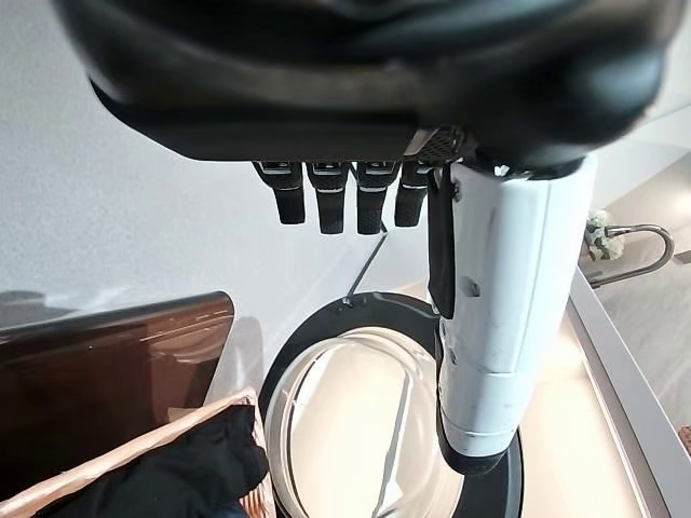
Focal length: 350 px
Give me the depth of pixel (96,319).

13.1 in

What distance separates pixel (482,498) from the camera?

13.2 in

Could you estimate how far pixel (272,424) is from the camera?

20.7 in

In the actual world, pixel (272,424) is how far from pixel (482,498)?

12.3 in

